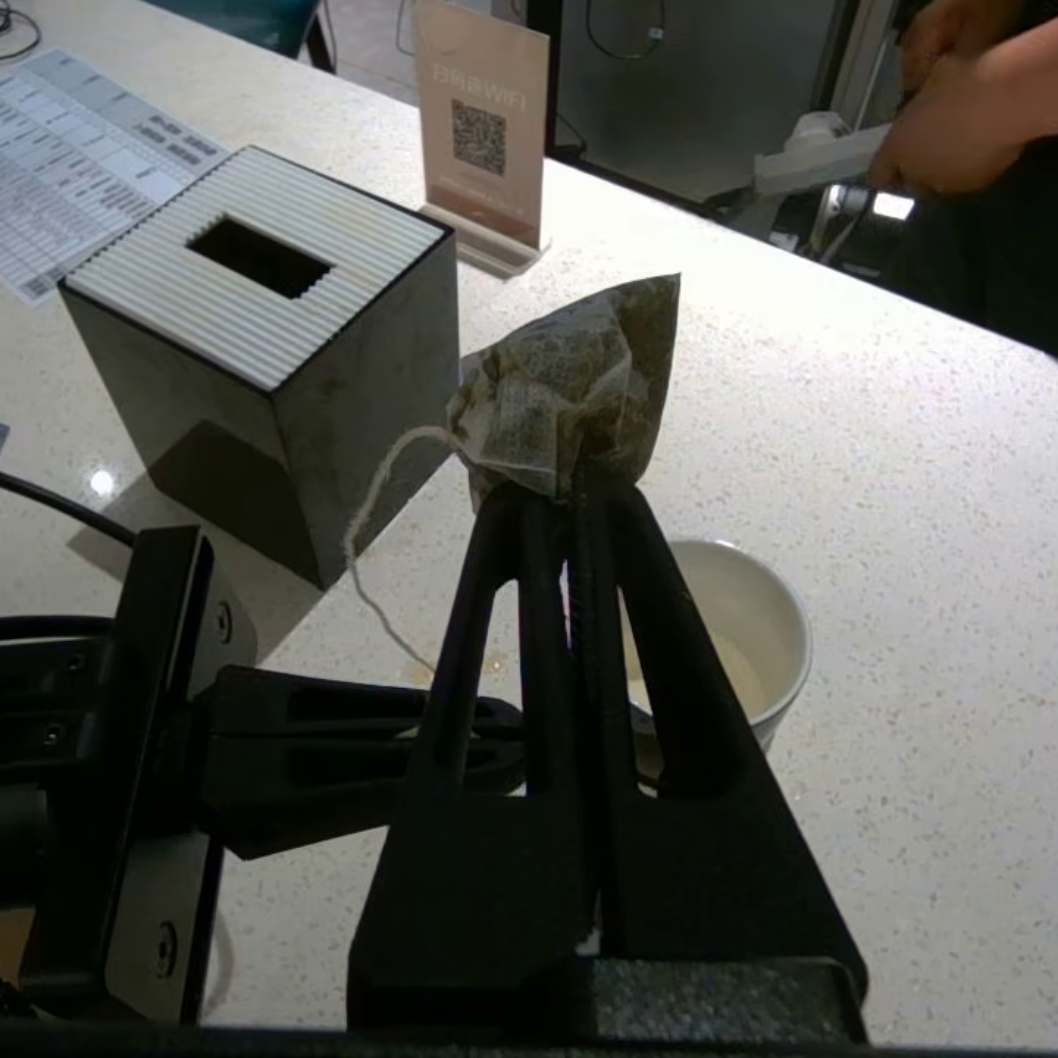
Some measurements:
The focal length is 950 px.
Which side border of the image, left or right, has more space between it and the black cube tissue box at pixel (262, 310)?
right
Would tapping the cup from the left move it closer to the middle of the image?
no
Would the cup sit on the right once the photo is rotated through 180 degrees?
no
